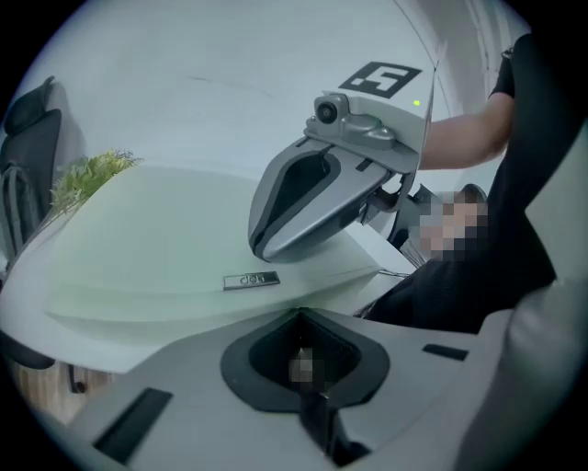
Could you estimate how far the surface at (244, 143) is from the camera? roughly 0.465 m
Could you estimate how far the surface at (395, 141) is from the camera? roughly 0.079 m
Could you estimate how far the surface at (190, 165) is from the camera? roughly 0.413 m
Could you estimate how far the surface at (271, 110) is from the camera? roughly 0.420 m
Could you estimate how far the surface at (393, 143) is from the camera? roughly 0.078 m
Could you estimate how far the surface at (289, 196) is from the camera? roughly 0.111 m
